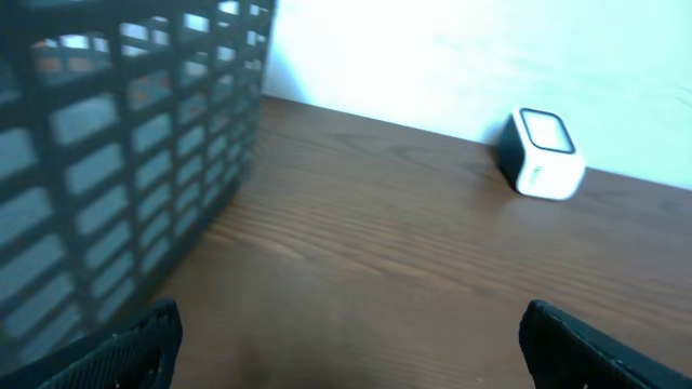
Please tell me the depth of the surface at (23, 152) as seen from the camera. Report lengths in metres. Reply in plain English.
0.108 m.

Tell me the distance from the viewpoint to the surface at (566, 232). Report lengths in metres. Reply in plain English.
0.424 m, roughly.

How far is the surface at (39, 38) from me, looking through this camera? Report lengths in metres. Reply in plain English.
Roughly 0.101 m.

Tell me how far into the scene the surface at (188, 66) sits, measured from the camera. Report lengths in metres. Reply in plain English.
Looks like 0.182 m.

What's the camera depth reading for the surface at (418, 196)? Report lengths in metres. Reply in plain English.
Looks like 0.427 m.

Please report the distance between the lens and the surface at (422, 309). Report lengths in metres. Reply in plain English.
Its depth is about 0.290 m.

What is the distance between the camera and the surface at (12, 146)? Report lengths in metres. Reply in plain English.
It's 0.104 m away.

